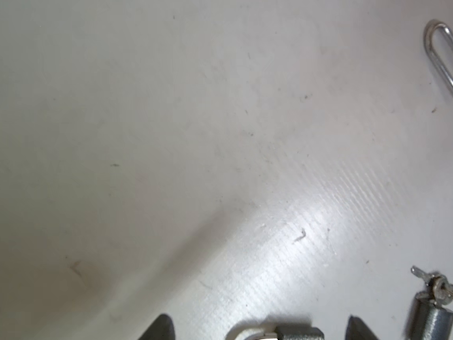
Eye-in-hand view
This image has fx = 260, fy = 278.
1. Could you check whether the gripper is right or left of the shackle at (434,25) in this image?
Left.
2. do the fingertips overshoot the shackle when the gripper goes 6 cm forward?
No.
